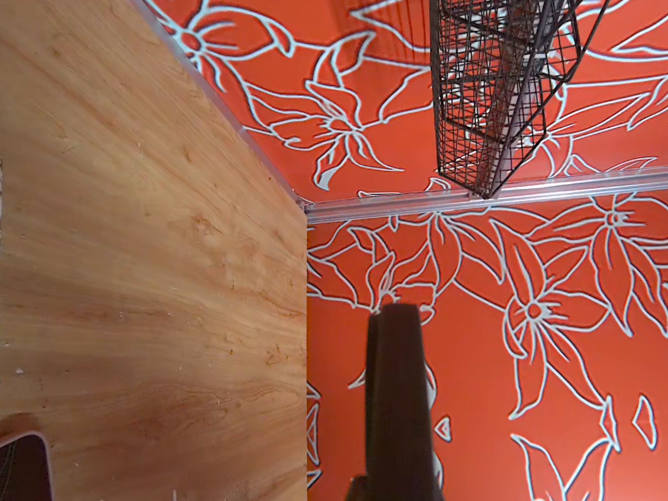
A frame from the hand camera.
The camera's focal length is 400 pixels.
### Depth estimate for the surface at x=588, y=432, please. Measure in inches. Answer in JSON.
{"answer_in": 26.2}

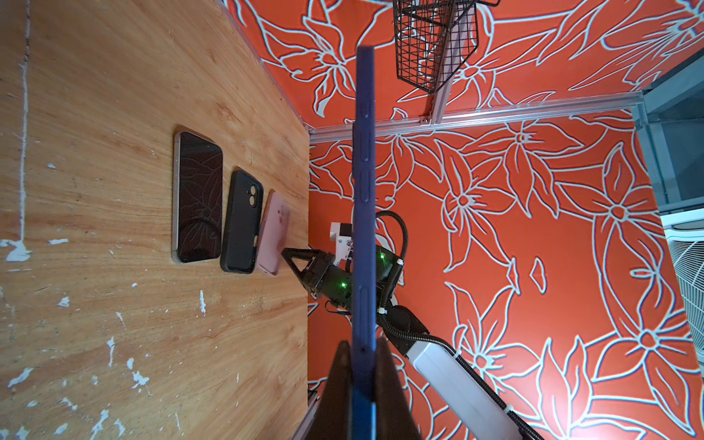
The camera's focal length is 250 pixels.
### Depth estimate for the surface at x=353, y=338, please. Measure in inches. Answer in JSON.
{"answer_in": 3.1}

